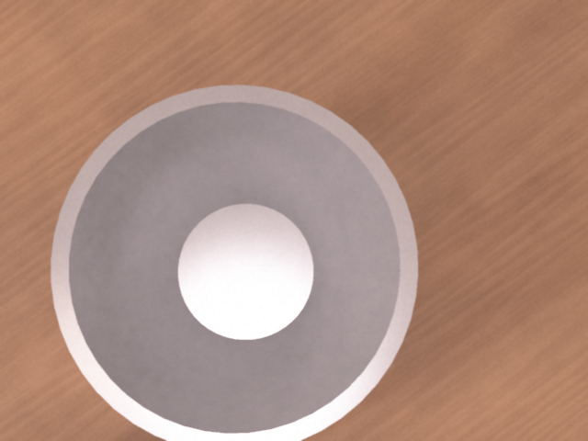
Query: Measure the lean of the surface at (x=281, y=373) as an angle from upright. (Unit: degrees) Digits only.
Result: 25
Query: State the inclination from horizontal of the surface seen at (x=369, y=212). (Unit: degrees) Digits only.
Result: 67
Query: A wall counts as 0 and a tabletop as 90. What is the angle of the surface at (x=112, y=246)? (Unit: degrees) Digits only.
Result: 24
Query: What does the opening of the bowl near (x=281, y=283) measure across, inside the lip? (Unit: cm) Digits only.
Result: 9.3
